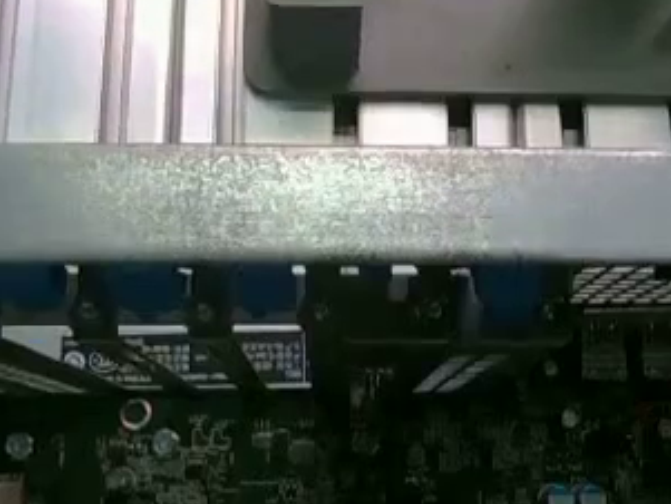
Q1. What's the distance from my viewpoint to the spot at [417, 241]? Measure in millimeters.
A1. About 117 mm from the camera.

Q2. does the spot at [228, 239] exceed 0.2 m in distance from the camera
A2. no

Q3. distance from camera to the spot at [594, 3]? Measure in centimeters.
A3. Its depth is about 30.9 cm.

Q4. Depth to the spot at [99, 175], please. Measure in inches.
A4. 4.6 in from the camera.

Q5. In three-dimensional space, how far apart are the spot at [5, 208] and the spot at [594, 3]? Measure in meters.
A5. Approximately 0.249 m.

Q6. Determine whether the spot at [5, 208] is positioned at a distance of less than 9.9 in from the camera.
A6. yes

